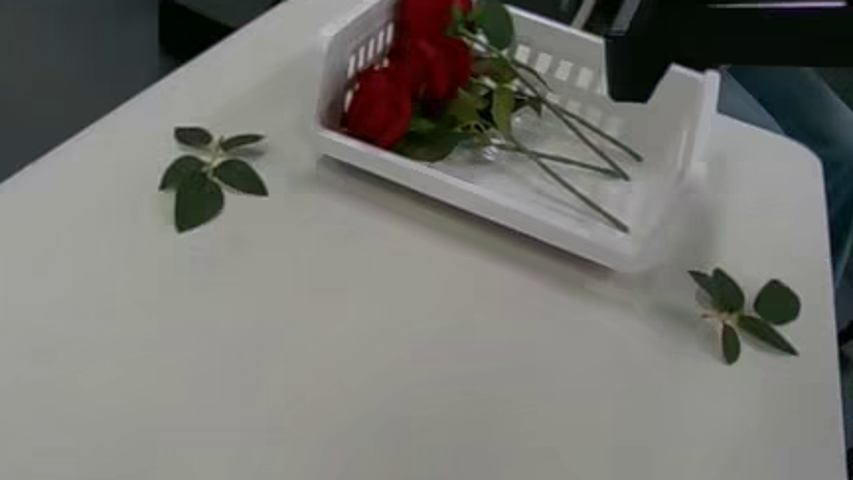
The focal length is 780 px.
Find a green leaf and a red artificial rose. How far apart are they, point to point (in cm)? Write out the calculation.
Green leaf: at (775, 301), depth ≈ 72.5 cm
Red artificial rose: at (380, 107), depth ≈ 75.6 cm
Difference in the image plane ≈ 41.7 cm
Depth difference = 75.6 - 72.5 = 3.1 cm
Distance = sqrt(difference in the image plane^2 + depth difference^2) = sqrt(41.7^2 + 3.1^2) = 41.8 cm
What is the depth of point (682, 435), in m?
0.59
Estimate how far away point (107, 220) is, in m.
0.65
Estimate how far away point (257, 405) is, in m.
0.54
